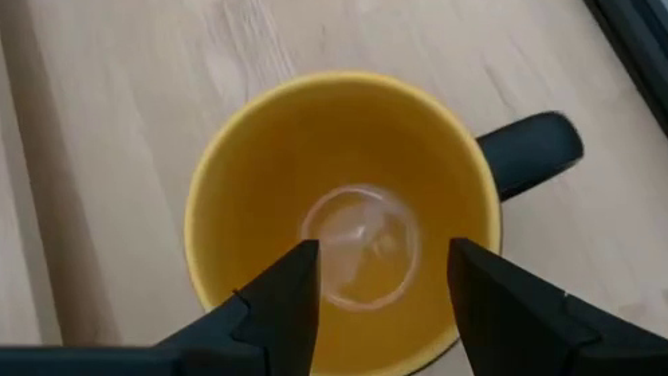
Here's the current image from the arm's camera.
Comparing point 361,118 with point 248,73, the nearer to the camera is point 361,118.
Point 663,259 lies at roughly 201 millimetres from the camera.
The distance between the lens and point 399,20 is 240 millimetres.
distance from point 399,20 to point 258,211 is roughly 154 millimetres
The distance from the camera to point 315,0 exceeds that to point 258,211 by 109 millimetres.
